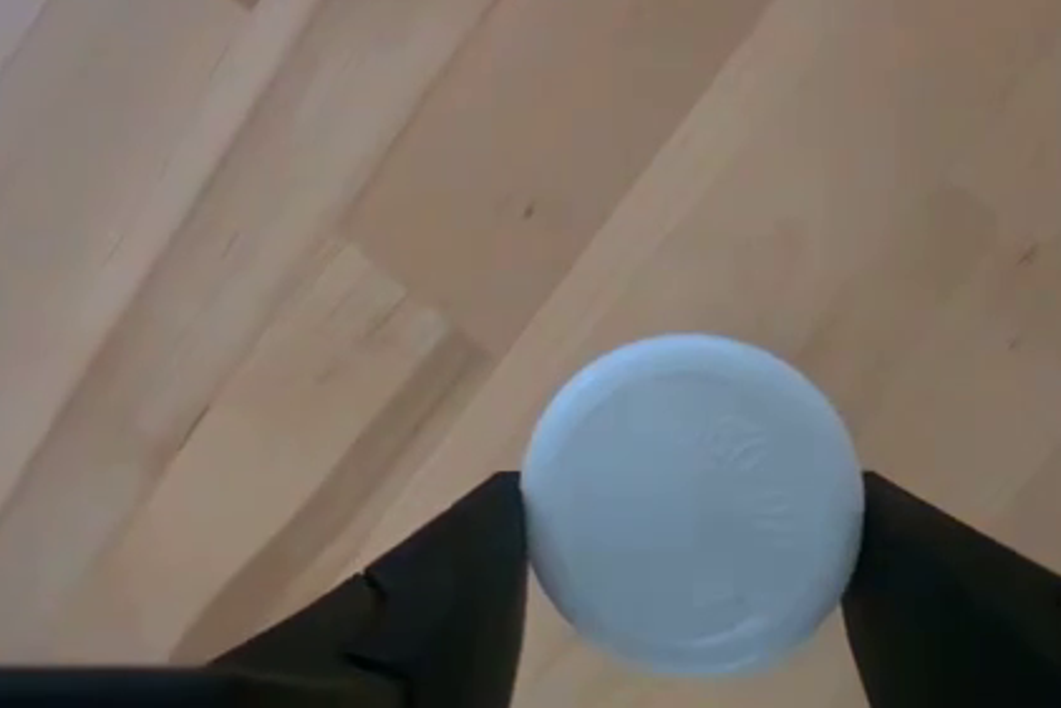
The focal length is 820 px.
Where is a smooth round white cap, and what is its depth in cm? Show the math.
Pixel: (696, 505)
Endpoints: (525, 505), (863, 505)
Apparent span = 863 - 525 = 338 px
Real span ≈ 3.9 cm
Depth = focal length × real span / apparent span = 820 × 3.9 / 338 = 9.5 cm
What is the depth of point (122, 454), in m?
0.188
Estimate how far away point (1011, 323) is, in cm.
15.0
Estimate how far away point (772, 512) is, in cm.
9.2
